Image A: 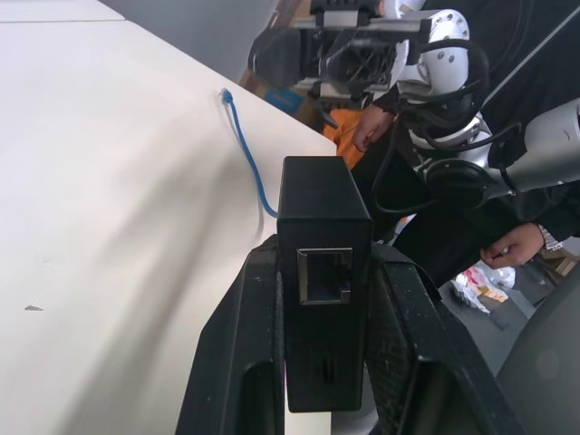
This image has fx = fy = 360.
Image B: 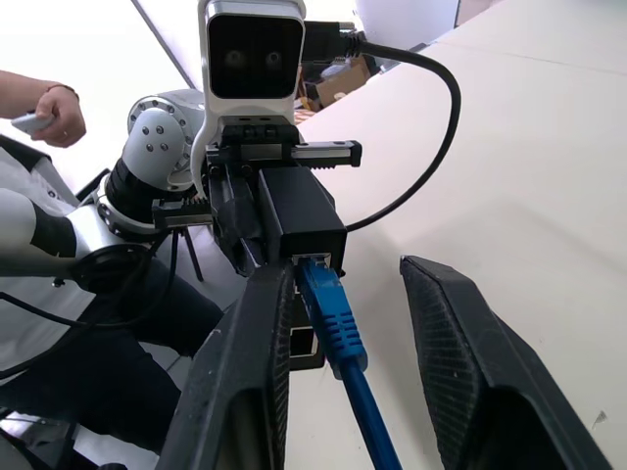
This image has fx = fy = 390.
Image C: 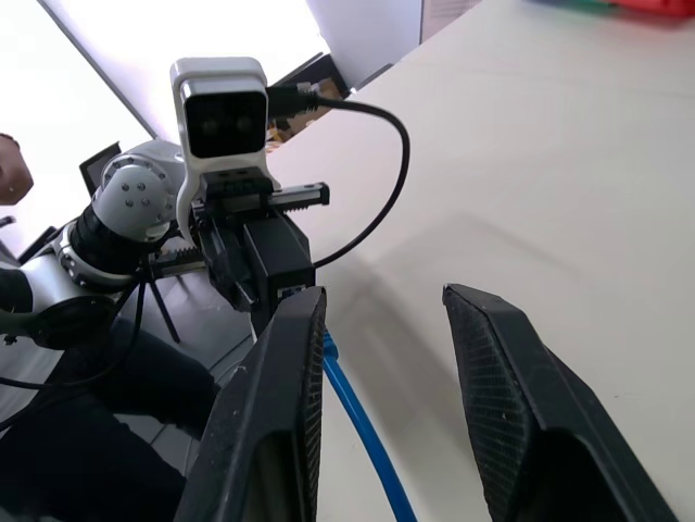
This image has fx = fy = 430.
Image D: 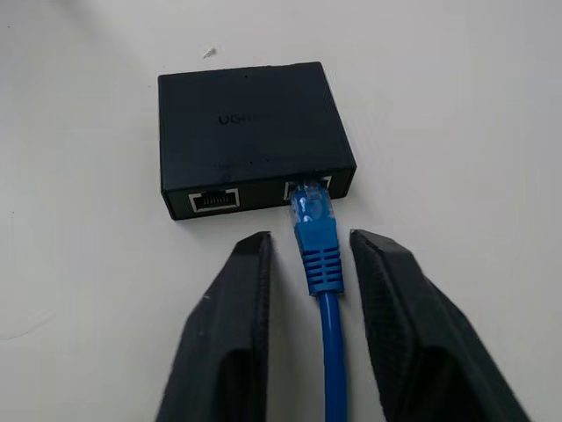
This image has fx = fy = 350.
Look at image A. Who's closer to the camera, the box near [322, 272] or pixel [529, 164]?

box near [322, 272]

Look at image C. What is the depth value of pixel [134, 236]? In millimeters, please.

318

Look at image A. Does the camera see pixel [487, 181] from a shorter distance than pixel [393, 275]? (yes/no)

No.

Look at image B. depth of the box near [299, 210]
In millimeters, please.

124

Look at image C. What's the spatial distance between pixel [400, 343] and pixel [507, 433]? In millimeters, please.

223

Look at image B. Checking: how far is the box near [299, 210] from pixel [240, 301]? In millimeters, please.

55

